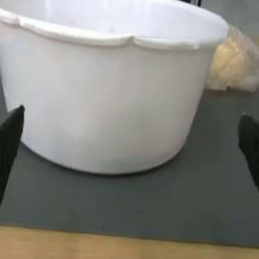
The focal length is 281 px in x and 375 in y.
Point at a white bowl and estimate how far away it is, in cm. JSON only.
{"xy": [104, 71], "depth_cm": 18.6}
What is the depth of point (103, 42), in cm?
17.4
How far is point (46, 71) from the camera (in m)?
0.191
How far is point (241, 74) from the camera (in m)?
0.403
